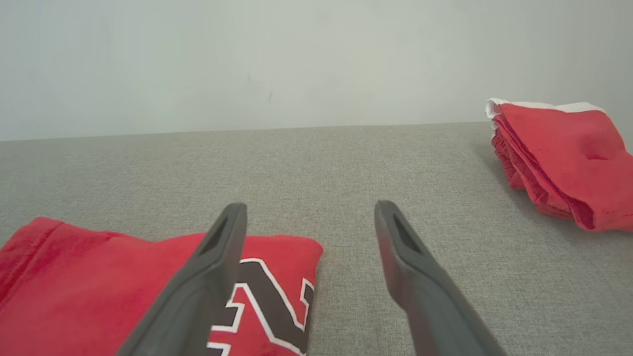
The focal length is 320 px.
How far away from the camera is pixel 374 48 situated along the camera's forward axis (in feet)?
1.83

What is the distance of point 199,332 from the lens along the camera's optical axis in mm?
70

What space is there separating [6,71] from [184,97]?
0.34 m

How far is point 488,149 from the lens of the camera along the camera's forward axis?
14.30 inches

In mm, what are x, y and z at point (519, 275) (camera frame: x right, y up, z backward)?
(139, -66, -210)

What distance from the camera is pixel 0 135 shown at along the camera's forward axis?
0.68 meters

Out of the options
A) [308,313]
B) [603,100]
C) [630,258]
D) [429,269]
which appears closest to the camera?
[429,269]

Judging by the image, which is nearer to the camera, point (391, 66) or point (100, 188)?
point (100, 188)

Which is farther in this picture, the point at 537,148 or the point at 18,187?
the point at 18,187

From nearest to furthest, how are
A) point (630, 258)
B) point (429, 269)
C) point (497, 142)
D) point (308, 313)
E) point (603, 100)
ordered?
point (429, 269) → point (308, 313) → point (630, 258) → point (497, 142) → point (603, 100)

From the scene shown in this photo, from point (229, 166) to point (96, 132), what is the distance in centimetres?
47.7

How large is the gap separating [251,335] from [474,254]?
0.17 m

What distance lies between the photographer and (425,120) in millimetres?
610

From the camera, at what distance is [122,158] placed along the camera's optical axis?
0.40 m

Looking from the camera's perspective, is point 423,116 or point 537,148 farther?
point 423,116

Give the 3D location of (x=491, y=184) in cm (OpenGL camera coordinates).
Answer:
(16.5, -0.6, -29.9)

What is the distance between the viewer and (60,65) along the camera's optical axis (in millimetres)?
603

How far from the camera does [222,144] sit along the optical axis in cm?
42.0

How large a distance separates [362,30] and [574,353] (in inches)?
20.30

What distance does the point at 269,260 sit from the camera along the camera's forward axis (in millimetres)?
190

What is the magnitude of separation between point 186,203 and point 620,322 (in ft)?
1.09

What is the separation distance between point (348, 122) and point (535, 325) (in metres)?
0.49

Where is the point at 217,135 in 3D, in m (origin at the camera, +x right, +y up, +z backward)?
(-0.139, 0.060, -0.459)
